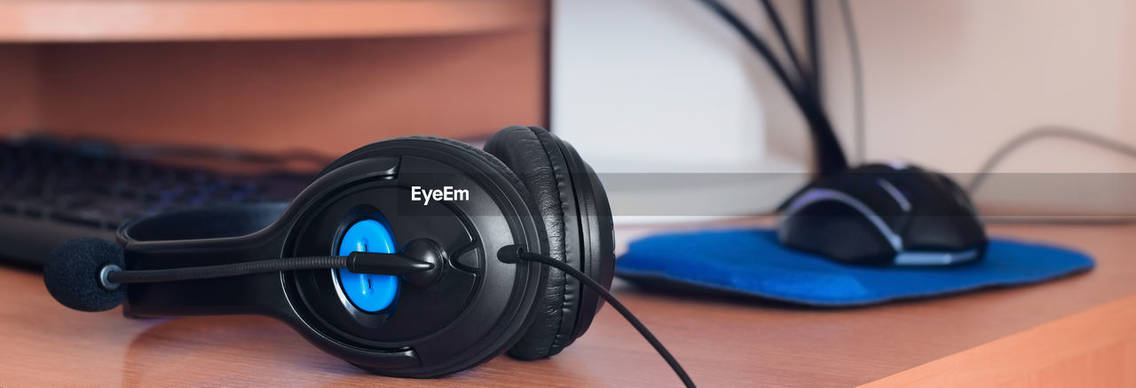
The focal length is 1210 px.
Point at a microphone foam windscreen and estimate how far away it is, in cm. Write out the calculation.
Position in the image: (83, 274)
Endpoints: (47, 264), (125, 287)
Size in the image = sqrt((125 - 47)**2 + (287 - 264)**2) = 81 px
Physical size ~ 2.9 cm
Distance = focal length * physical size / size in the image = 1210 * 2.9 / 81 = 43.3 cm
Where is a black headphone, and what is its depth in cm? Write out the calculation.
Position in the image: (408, 258)
Endpoints: (44, 277), (612, 241)
Size in the image = sqrt((612 - 44)**2 + (277 - 241)**2) = 569 px
Physical size ~ 18.8 cm
Distance = focal length * physical size / size in the image = 1210 * 18.8 / 569 = 40.0 cm
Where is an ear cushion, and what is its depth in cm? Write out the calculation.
Position in the image: (560, 233)
Endpoints: (535, 129), (558, 352)
Size in the image = sqrt((558 - 535)**2 + (352 - 129)**2) = 224 px
Physical size ~ 7.6 cm
Distance = focal length * physical size / size in the image = 1210 * 7.6 / 224 = 41.1 cm
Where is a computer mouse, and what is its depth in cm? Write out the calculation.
Position in the image: (884, 217)
Endpoints: (784, 213), (982, 225)
Size in the image = sqrt((982 - 784)**2 + (225 - 213)**2) = 198 px
Physical size ~ 9.7 cm
Distance = focal length * physical size / size in the image = 1210 * 9.7 / 198 = 59.3 cm
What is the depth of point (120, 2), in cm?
69.1
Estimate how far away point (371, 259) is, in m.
0.39
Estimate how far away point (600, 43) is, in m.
0.74
